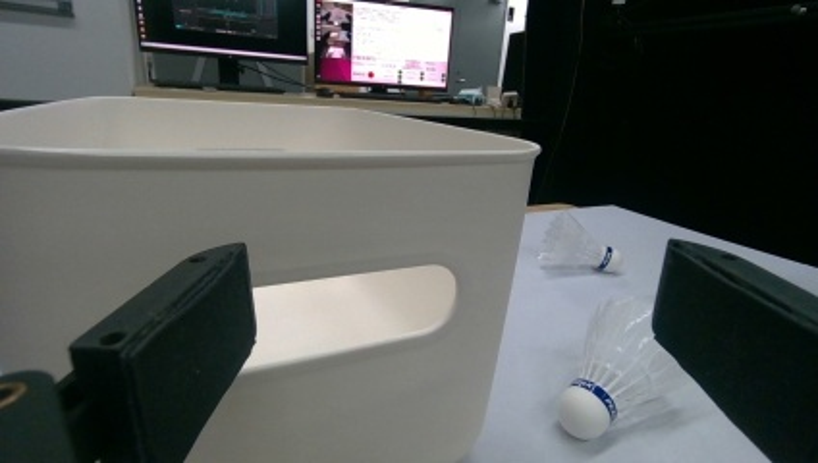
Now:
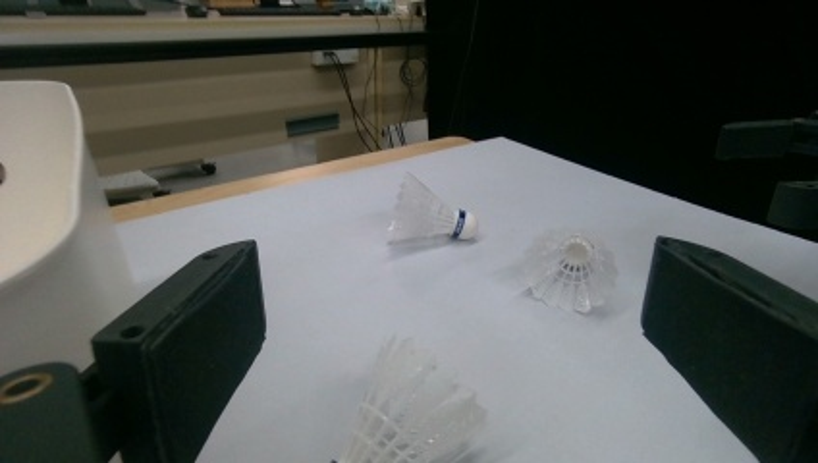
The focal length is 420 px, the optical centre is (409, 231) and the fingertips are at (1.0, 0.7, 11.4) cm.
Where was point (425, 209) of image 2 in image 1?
[576, 242]
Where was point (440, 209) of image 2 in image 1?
[588, 244]
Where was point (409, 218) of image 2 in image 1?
[561, 249]
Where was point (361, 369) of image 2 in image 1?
[554, 345]
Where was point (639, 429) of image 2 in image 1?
out of view
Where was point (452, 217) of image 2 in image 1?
[600, 250]
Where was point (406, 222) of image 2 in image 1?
[557, 252]
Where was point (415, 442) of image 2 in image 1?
[634, 382]
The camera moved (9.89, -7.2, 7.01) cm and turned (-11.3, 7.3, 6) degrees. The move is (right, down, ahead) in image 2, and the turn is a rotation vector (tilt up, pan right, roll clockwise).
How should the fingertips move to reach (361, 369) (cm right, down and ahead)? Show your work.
In image 1: (554, 345)
Lens distortion: small
Without the rotation = (554, 345) rotated by (11.3, -7.3, -6) degrees = (499, 245)
Parallax in x = 499 − 361 = 138 px
Pixels from centre = 499 − 409 = 90 px
Depth = (focal length × move right − pixels from centre × move ahead) / parallax = (420 × 9.89 − 90 × 7.01) / 138 = (4153.8 − 630.9) / 138 = 3522.9 / 138 = 25.5 cm
Right of the camera = (x − centre x) × depth / focal length = (361 − 409) × 25.5 / 420 = -2.9 cm
Down from the camera = (y − centre y) × depth / focal length = (369 − 231) × 25.5 / 420 = 8.4 cm
Offset = (right, down, depth) − fingertips = (-2.9, 8.4, 25.5) − (1.0, 0.7, 11.4) = (-3.9, 7.7, 14.1) cm
Between the fingers? no
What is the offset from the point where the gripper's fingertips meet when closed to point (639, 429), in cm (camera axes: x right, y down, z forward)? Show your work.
In image 1: out of view, so can't triangulate
Depth ≈ 21.8 cm
Right of the camera ≈ 12.1 cm
Down from the camera ≈ 10.4 cm
Offset = (right, down, depth) − fingertips = (12.1, 10.4, 21.8) − (1.0, 0.7, 11.4) = (11.1, 9.7, 10.4) cm
Between the fingers? no
